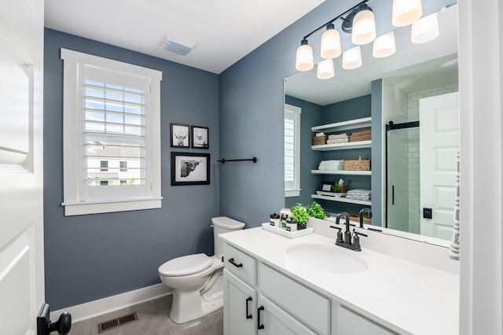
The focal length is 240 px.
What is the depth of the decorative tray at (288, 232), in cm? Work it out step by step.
Opposite edges: (261, 226), (313, 232)
Actual span ~ 38.0 cm
Span in the image = sqrt((313 - 261)**2 + (232 - 226)**2) = 52 px
Depth = focal length * actual span / span in the image = 240 * 38.0 / 52 = 175.4 cm
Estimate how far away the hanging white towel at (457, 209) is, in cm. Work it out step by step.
Opposite edges: (458, 152), (455, 260)
Actual span ~ 28.6 cm
Span in the image = sqrt((458 - 455)**2 + (260 - 152)**2) = 108 px
Depth = focal length * actual span / span in the image = 240 * 28.6 / 108 = 63.6 cm
